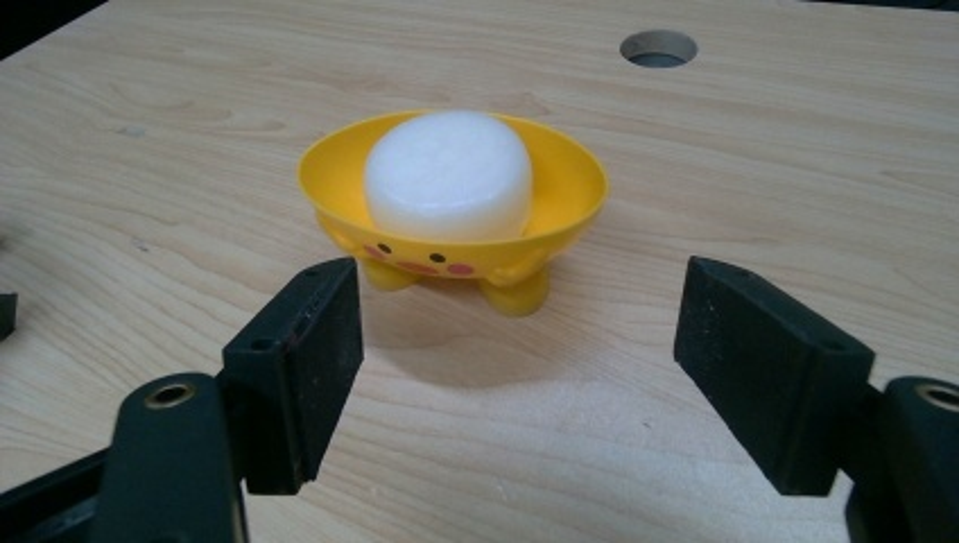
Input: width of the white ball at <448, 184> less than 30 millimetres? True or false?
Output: false
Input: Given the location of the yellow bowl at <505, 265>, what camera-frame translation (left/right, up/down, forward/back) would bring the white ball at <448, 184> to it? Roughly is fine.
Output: 20 millimetres to the right, 29 millimetres down, 1 millimetre back
